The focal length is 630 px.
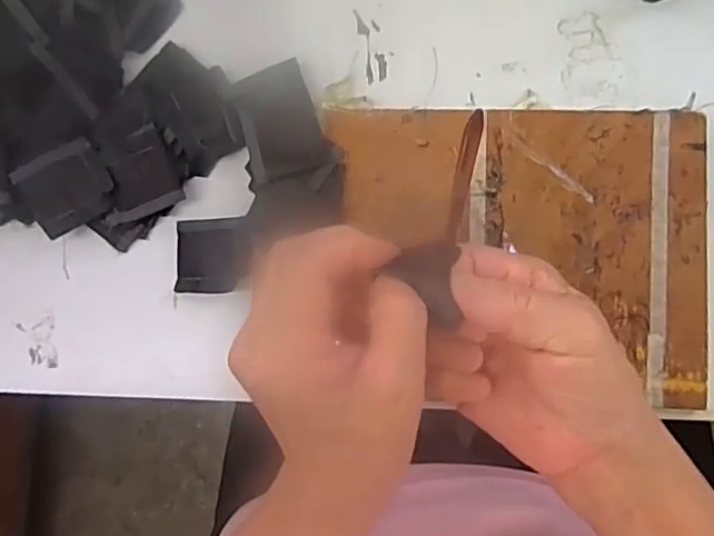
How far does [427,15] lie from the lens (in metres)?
0.41

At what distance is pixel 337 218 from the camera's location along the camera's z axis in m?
0.39

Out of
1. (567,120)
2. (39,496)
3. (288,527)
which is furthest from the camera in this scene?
(39,496)

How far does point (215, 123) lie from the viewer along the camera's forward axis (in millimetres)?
398

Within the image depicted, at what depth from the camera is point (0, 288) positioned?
41.8 cm

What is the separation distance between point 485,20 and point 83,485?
3.708 ft

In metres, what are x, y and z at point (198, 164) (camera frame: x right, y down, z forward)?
(-0.102, -0.067, 0.402)

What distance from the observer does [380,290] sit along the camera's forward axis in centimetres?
22.5

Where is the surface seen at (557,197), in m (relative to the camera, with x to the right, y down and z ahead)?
(0.122, -0.043, 0.381)

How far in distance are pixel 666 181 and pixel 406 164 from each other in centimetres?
15.7

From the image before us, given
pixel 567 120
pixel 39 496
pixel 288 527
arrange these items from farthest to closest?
pixel 39 496, pixel 567 120, pixel 288 527

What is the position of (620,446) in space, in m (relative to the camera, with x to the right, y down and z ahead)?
(0.102, 0.069, 0.243)

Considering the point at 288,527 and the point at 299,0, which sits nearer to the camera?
the point at 288,527

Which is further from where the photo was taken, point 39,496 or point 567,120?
point 39,496

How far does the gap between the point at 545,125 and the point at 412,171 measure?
0.285ft

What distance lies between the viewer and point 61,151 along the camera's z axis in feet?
1.27

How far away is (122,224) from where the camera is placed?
0.40 meters

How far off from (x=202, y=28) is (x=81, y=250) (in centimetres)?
16.8

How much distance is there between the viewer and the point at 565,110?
38.6cm

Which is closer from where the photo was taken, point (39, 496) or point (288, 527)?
point (288, 527)

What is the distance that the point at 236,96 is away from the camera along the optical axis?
398mm

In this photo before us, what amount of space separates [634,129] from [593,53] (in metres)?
0.06

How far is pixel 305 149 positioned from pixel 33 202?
175 millimetres
